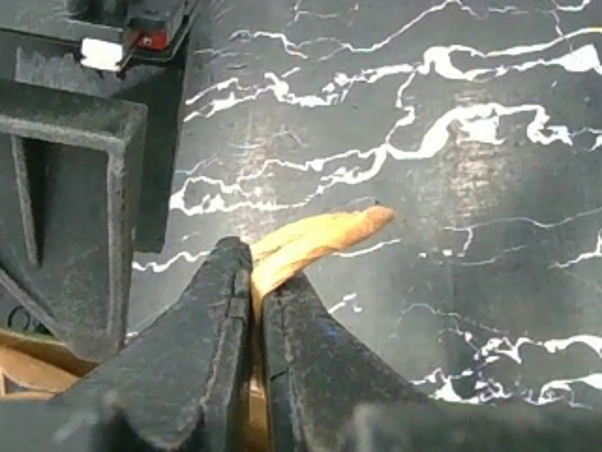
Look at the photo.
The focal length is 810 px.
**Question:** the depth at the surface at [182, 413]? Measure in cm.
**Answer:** The image puts the surface at [182, 413] at a depth of 7.3 cm.

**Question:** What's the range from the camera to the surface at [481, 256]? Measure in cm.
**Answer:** The distance between the lens and the surface at [481, 256] is 43.0 cm.

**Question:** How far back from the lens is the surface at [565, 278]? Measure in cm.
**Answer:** The depth of the surface at [565, 278] is 41.2 cm.

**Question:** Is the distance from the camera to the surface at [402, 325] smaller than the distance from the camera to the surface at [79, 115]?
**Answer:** no

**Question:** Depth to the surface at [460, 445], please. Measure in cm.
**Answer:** From where the picture was taken, the surface at [460, 445] is about 3.3 cm away.

